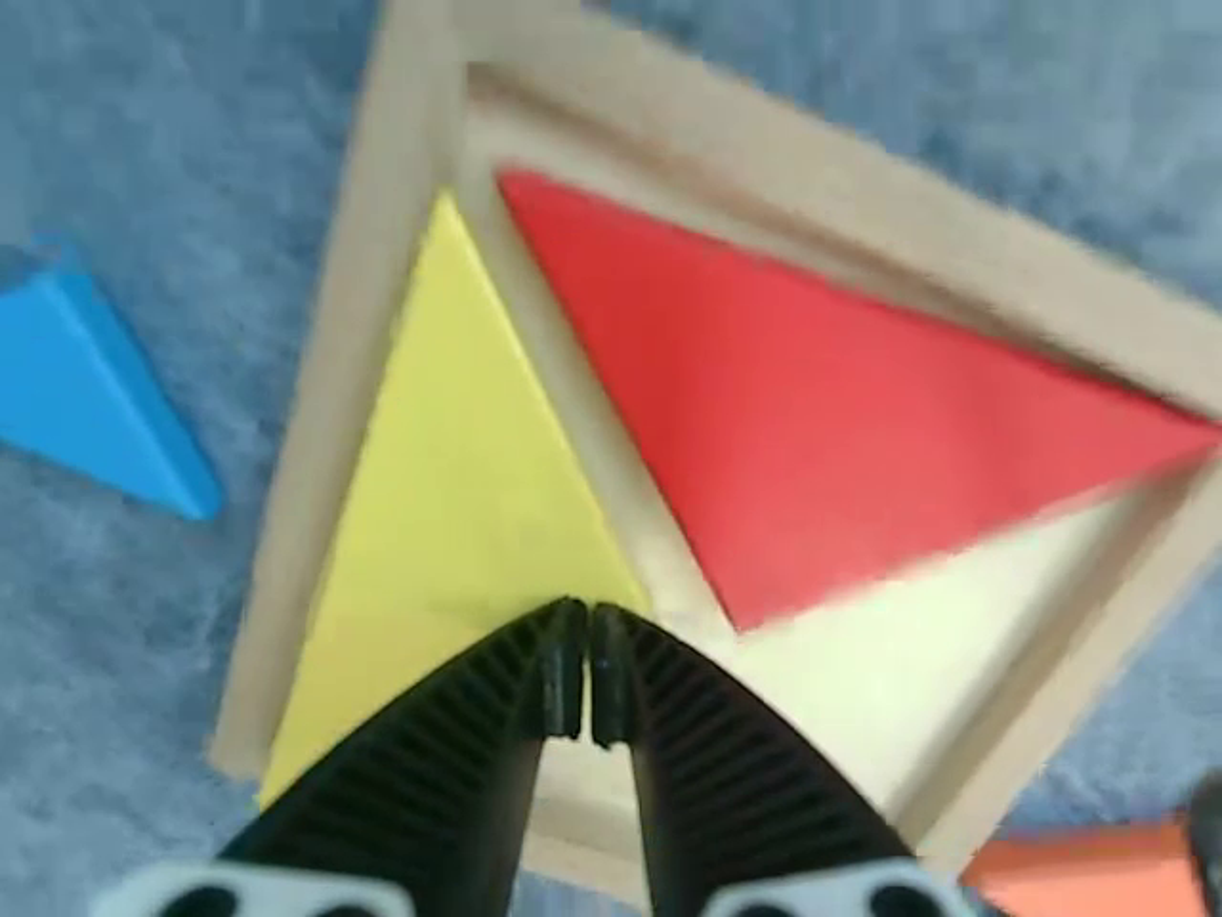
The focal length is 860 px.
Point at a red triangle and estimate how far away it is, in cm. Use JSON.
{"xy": [823, 434], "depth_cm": 10.7}
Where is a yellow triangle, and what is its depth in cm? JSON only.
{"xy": [449, 516], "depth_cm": 11.4}
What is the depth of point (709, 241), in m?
0.101
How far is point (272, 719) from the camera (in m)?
0.131
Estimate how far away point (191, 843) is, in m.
0.152
